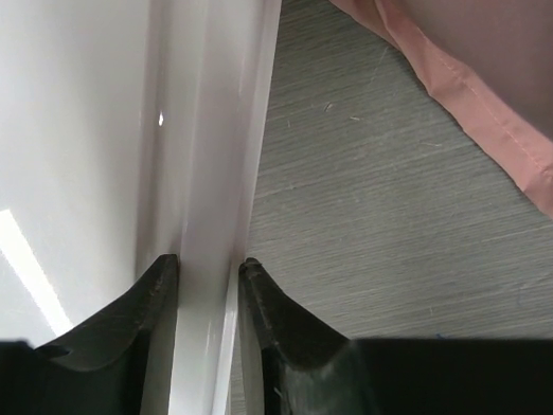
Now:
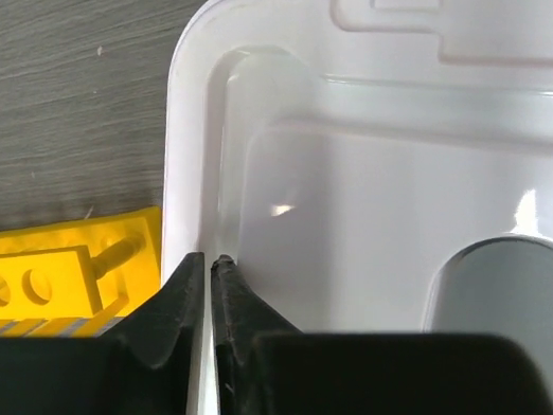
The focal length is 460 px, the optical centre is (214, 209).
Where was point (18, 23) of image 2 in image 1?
out of view
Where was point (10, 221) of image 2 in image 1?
out of view
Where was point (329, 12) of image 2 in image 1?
out of view
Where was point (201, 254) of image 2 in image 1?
moved
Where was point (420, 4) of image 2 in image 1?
out of view
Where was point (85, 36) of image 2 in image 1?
out of view
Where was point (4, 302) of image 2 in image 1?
out of view
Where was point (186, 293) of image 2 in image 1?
on the gripper
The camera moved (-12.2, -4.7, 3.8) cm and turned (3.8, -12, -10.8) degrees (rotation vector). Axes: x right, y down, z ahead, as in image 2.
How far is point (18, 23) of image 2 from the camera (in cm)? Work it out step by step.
Same point in image 1: out of view, so can't triangulate
Depth by eye ≈ 33.2 cm
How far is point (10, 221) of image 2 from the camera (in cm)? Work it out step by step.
Same point in image 1: out of view, so can't triangulate
Depth by eye ≈ 37.8 cm
